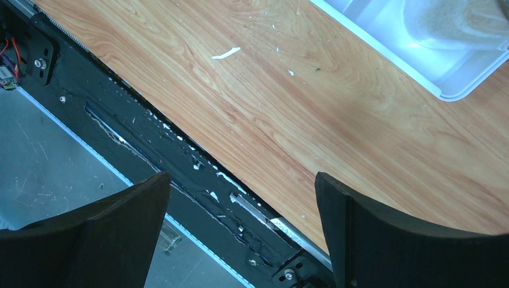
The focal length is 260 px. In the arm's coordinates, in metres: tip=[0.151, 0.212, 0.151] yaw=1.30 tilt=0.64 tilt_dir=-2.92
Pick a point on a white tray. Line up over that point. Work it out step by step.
White tray: pixel (449, 71)
Spot straight below the gripper: (289, 124)
Error right in the picture ≈ 0.131 m
Error up in the picture ≈ 0.056 m
Picture right, in the arm's axes = (cos(yaw), sin(yaw)) = (cos(1.30), sin(1.30)) = (0.267, 0.964)
Picture up, in the arm's axes = (-sin(yaw), cos(yaw)) = (-0.964, 0.267)
Move = error right · picture right + error up · picture up = 0.131 · (0.267, 0.964) + 0.056 · (-0.964, 0.267) = (-0.019, 0.141) m
New position = tip + move = (0.151, 0.212) + (-0.019, 0.141) = (0.132, 0.353) m
Distance to move = √((-0.019)² + 0.141²) = 0.142 m
Already lined up (within 0.02 m)? 0.142 ≥ 0.02, so no
